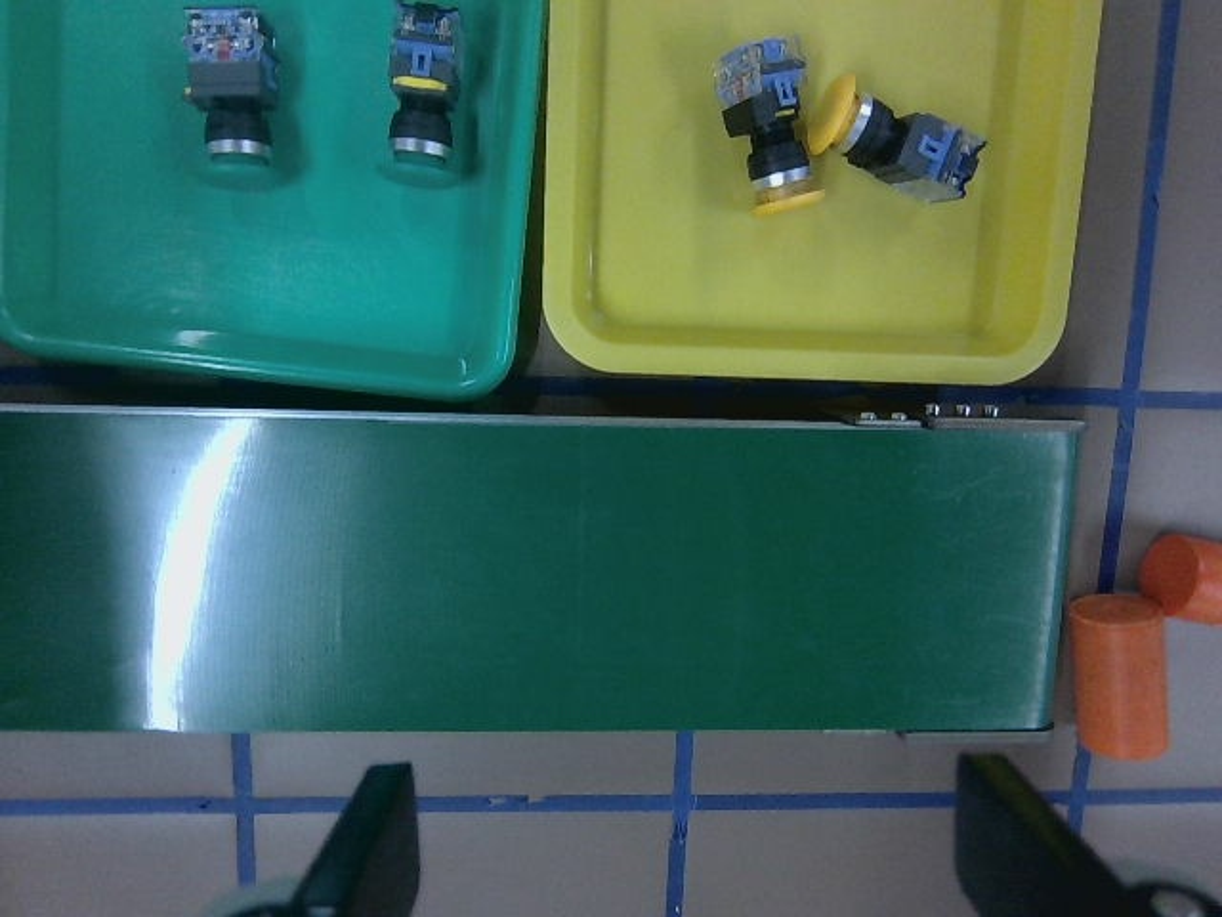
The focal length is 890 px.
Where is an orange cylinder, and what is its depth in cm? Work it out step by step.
Location: (1117, 640)
Edge pixels: (1115, 596), (1123, 758)
Apparent size = sqrt((1123 - 1115)^2 + (758 - 596)^2) = 162 px
Real size: about 8.7 cm
Distance from the camera = focal length * real size / apparent size = 890 * 8.7 / 162 = 47.8 cm
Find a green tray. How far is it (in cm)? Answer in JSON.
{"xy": [337, 268], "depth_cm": 44.9}
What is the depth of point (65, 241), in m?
0.438
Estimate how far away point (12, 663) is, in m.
0.402
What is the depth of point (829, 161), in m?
0.456
